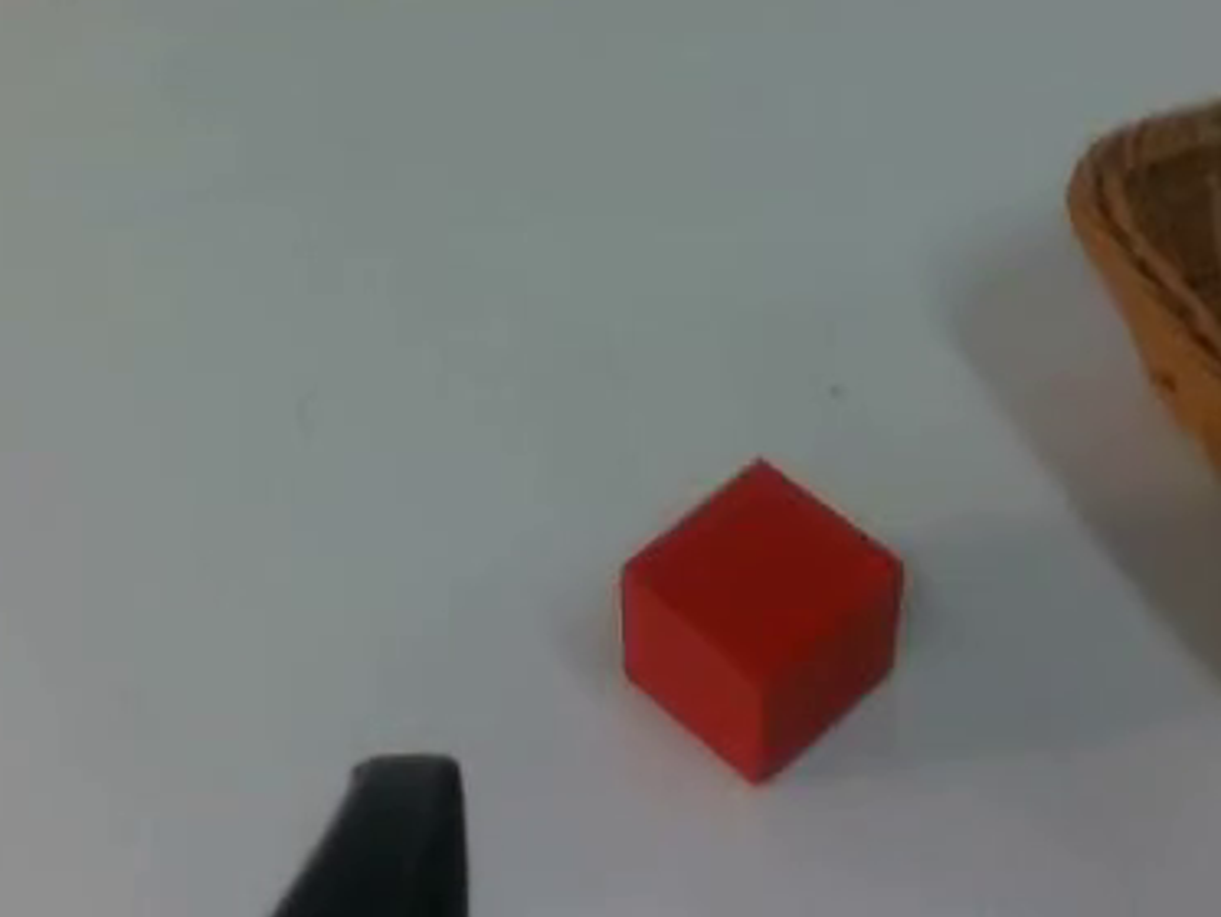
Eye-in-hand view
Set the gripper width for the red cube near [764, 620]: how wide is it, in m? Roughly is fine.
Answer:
0.06 m
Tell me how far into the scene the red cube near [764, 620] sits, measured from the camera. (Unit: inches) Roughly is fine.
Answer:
About 18 in.
